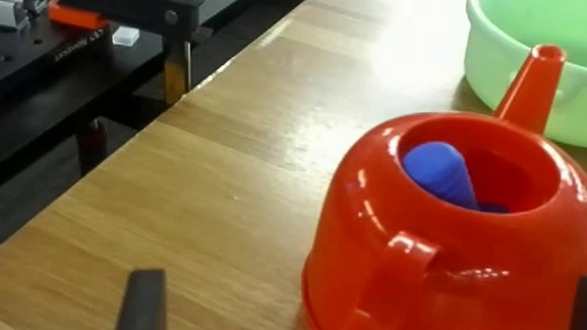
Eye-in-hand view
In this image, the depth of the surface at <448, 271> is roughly 23.9cm.
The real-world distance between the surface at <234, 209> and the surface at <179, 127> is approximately 7.7cm.
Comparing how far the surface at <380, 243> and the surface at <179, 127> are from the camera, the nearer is the surface at <380, 243>.
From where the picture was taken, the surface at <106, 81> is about 44.4cm away.
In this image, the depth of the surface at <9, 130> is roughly 39.5cm.
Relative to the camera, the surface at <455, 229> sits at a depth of 24.5cm.
